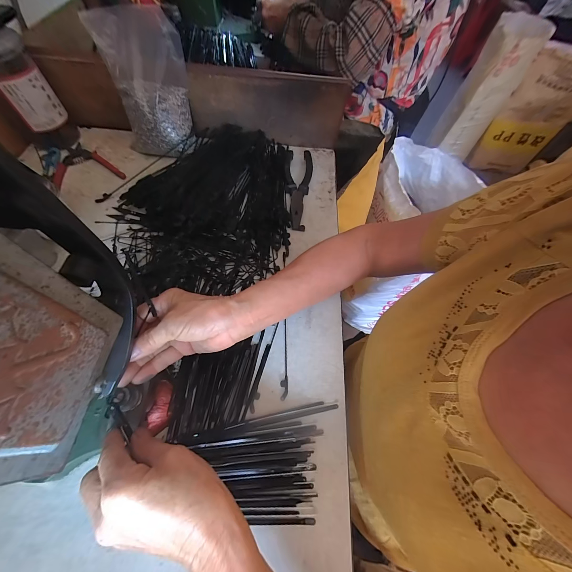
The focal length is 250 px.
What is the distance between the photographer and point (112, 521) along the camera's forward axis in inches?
6.00

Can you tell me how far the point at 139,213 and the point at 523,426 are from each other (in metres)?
0.51

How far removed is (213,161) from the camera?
43.8 centimetres

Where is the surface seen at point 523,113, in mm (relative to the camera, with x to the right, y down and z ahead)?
(1309, -952, 1382)

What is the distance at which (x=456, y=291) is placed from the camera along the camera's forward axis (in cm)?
20.6

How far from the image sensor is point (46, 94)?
0.43 m

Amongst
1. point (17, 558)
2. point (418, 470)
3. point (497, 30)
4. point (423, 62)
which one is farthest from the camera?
point (497, 30)

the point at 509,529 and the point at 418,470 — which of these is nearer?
the point at 509,529

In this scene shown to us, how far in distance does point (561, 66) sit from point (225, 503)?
85.88 inches

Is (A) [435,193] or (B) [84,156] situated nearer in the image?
(B) [84,156]

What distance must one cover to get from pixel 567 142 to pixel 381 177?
1839mm

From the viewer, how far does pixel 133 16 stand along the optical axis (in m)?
0.38

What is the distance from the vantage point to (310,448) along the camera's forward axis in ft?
0.88

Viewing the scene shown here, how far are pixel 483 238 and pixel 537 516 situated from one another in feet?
0.60

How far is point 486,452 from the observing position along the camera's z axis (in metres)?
0.16

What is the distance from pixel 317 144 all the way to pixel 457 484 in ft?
1.81

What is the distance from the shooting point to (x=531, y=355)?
0.15m

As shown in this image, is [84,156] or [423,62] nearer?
[84,156]

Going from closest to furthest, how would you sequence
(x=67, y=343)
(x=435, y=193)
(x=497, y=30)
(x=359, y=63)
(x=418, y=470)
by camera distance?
(x=67, y=343) → (x=418, y=470) → (x=359, y=63) → (x=435, y=193) → (x=497, y=30)

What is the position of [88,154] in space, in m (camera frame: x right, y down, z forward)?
(-0.373, -0.249, 0.474)

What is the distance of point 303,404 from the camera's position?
0.29 meters

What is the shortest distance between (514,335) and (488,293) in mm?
37

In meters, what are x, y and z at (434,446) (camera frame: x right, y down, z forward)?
(0.111, 0.120, 0.188)
